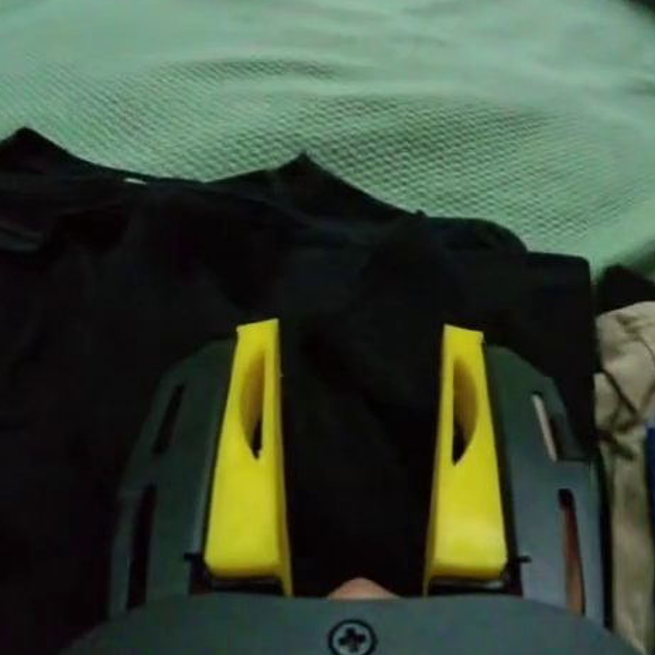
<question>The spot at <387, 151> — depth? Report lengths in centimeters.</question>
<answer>25.3cm</answer>
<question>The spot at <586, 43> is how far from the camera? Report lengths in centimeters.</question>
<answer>41.9cm</answer>
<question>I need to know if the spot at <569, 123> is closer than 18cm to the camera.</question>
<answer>No</answer>
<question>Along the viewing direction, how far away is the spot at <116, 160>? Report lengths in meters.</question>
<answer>0.224m</answer>
